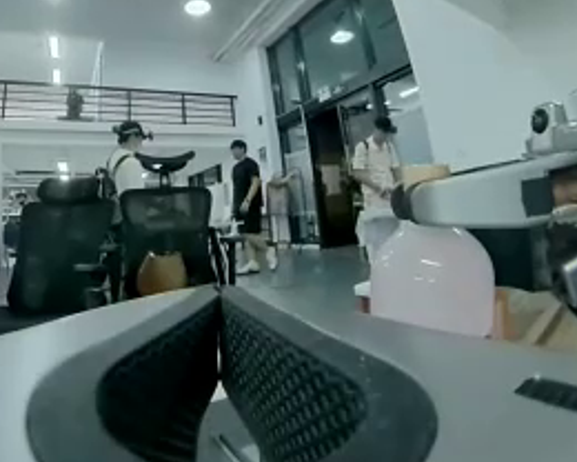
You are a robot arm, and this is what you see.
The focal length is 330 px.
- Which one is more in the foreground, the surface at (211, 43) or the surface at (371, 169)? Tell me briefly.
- The surface at (371, 169) is nearer.
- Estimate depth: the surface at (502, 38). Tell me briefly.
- 3.04 m, roughly.
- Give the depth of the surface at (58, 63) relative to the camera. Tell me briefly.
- Depth: 5.96 m.
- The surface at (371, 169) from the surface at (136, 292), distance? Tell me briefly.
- Estimated: 3.01 m.
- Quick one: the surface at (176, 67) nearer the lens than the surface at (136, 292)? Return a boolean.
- False
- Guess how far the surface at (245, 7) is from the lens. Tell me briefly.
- Approximately 5.82 m.
